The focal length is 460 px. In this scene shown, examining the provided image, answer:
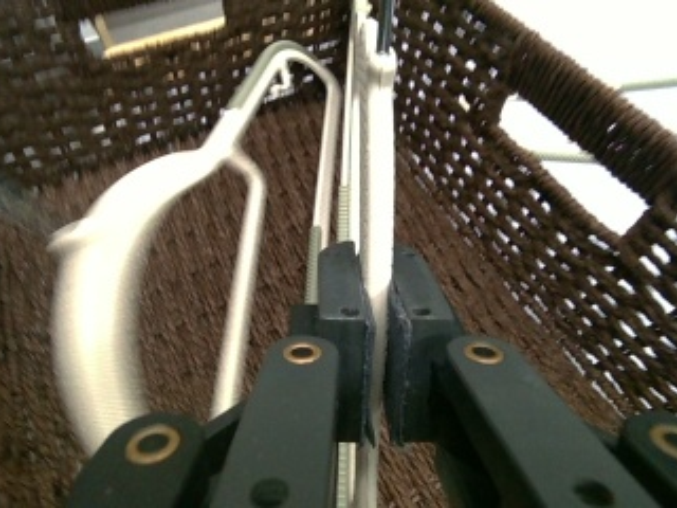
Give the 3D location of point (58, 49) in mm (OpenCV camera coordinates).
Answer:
(-147, -107, 233)

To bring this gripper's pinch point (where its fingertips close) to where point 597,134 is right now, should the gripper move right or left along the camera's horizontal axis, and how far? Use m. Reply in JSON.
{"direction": "right", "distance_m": 0.095}

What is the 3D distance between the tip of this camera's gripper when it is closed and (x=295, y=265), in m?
0.15

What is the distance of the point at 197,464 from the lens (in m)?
0.06

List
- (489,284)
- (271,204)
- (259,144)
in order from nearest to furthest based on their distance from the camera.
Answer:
(489,284) → (271,204) → (259,144)

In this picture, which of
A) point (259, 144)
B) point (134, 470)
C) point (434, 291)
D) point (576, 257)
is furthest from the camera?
point (259, 144)

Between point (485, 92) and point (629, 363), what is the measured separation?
14.1cm

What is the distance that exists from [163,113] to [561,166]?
268 millimetres

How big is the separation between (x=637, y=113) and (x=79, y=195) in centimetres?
29.1

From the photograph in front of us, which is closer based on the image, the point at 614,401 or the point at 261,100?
the point at 614,401

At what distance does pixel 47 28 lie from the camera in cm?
22.4

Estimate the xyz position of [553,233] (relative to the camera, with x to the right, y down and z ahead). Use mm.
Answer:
(101, -9, 221)

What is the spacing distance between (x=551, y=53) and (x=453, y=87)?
0.208 ft

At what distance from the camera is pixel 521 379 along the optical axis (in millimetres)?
66

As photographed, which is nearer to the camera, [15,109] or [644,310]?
[644,310]

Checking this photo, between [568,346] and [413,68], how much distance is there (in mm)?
174

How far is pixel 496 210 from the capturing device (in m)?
0.25

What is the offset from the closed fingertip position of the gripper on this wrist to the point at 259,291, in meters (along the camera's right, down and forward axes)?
(-0.049, 0.013, 0.138)

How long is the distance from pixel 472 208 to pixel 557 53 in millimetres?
98

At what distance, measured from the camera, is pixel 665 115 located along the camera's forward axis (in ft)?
1.17

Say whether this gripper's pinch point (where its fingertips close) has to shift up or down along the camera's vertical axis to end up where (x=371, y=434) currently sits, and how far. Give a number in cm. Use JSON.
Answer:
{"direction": "down", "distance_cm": 2.7}

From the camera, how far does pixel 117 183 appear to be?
0.931ft

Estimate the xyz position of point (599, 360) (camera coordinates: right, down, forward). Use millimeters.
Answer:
(124, 51, 222)

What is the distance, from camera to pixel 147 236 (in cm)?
26.4

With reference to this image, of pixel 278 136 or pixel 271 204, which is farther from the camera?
pixel 278 136

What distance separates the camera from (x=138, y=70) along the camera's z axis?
263mm

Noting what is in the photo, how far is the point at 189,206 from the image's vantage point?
0.917 feet
